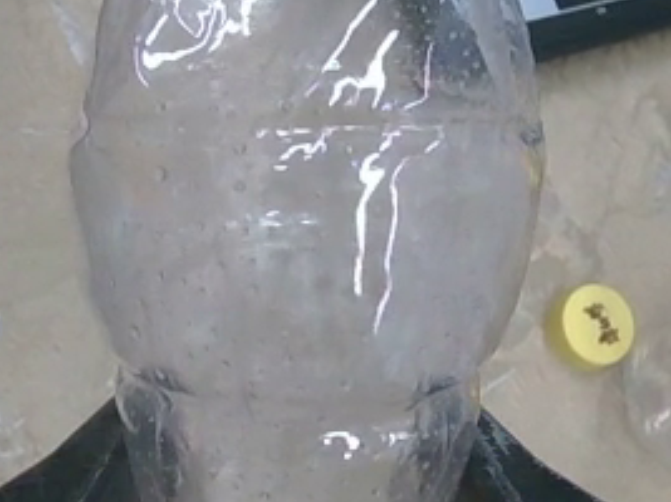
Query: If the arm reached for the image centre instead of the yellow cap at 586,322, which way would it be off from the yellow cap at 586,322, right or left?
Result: Left
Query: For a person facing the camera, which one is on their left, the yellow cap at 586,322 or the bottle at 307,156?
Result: The yellow cap
